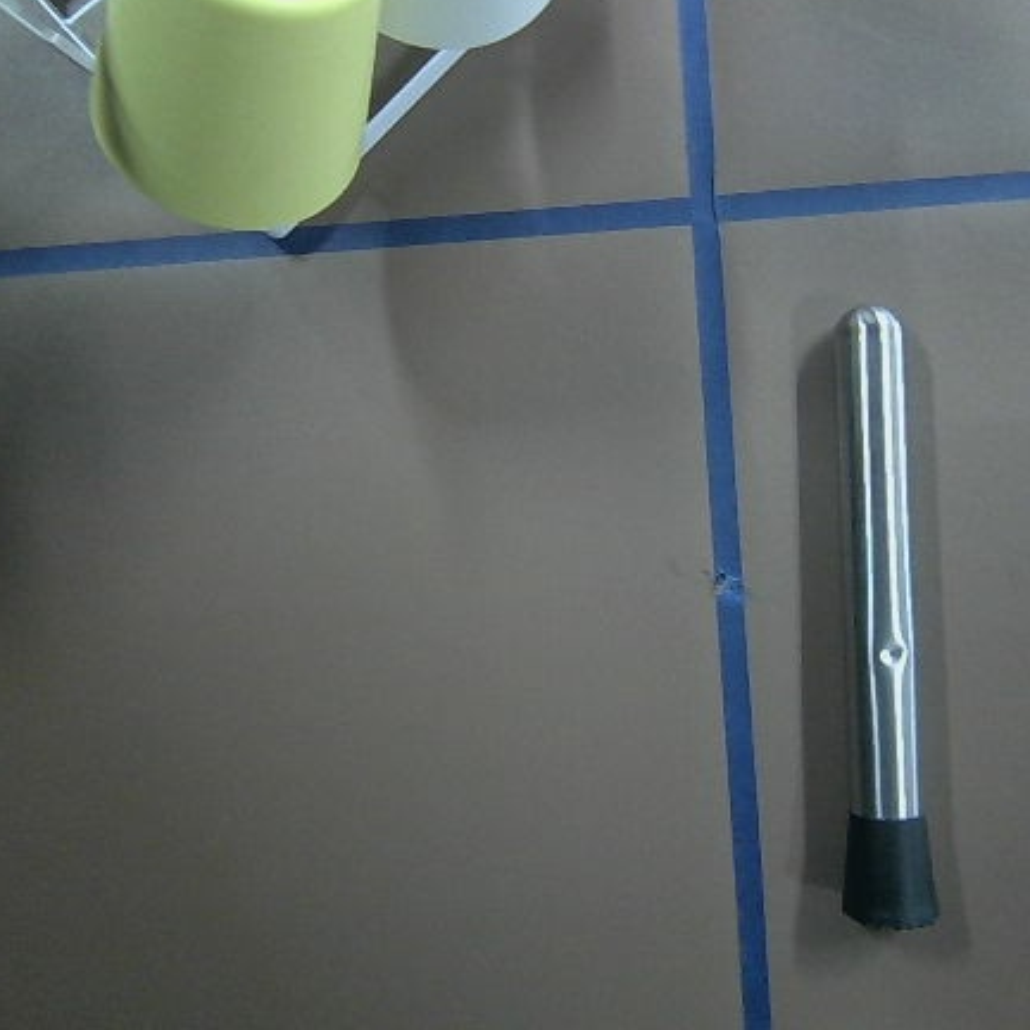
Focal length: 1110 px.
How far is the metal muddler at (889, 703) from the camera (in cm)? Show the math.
Real size ≈ 20.4 cm
Opposite edges: (889, 312), (889, 926)
Apparent size = 926 − 312 = 614 px
Depth = focal length × real size ÷ apparent size = 1110 × 20.4 ÷ 614 = 36.9 cm
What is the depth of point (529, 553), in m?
0.40
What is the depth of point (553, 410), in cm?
39.5
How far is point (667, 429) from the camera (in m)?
0.39
